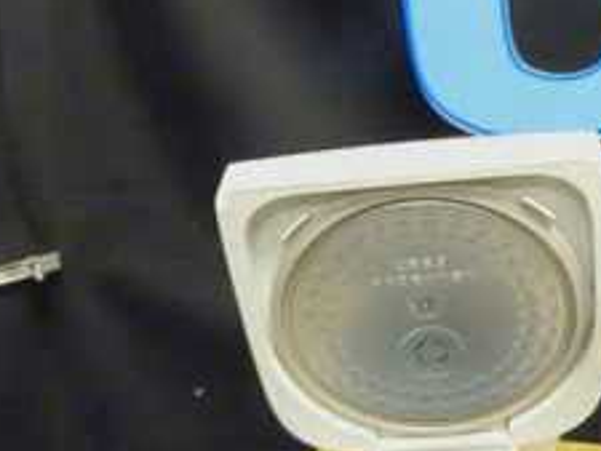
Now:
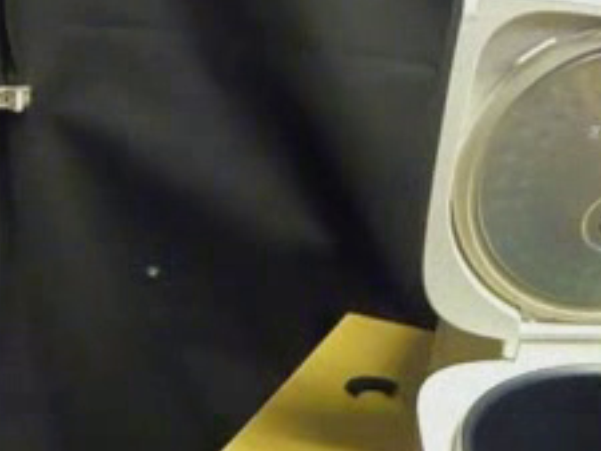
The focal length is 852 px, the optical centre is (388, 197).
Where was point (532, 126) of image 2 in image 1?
[319, 289]
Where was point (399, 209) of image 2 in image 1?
hidden
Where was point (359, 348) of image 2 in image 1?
out of view
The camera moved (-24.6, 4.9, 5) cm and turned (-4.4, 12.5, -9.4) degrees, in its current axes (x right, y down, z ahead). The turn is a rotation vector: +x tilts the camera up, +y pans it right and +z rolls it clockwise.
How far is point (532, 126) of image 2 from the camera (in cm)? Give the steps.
In image 1: (319, 289)
Lens distortion: too large to triangulate
Depth by eye ~ 46.8 cm
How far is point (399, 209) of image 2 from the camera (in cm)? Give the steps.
In image 1: hidden, so can't triangulate
Depth by eye ~ 91.2 cm
